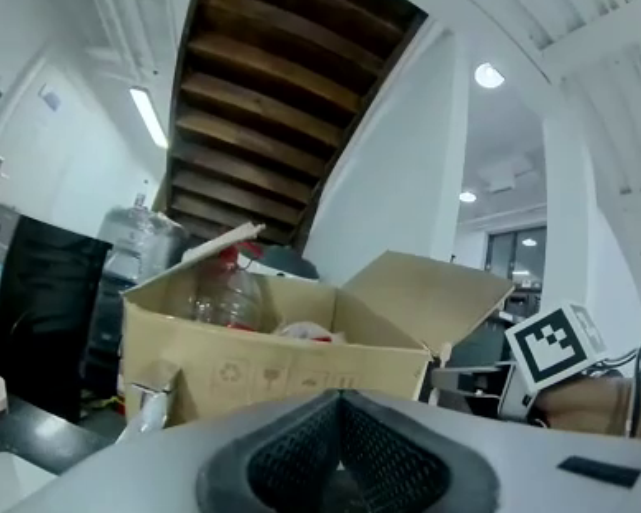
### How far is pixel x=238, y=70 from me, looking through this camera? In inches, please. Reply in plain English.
It's 53.6 inches away.

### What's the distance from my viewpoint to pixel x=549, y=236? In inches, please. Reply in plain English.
The depth is 41.7 inches.

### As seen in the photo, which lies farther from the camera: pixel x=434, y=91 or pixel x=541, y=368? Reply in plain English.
Pixel x=434, y=91 sits farther back.

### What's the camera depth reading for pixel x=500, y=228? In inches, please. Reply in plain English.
The camera is 235.8 inches from pixel x=500, y=228.

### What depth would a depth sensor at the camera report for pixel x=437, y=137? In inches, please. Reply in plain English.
Pixel x=437, y=137 sits about 35.7 inches away.

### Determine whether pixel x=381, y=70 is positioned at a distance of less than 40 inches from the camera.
No

